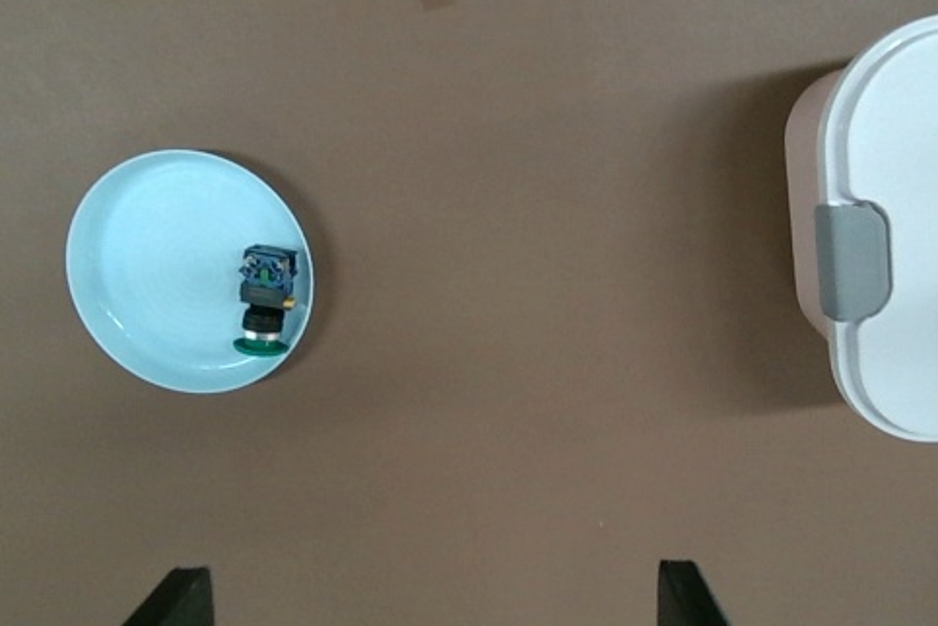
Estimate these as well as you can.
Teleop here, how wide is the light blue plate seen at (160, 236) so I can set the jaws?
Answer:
It measures about 18.2 cm.
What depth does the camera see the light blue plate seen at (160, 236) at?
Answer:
The depth is 56.5 cm.
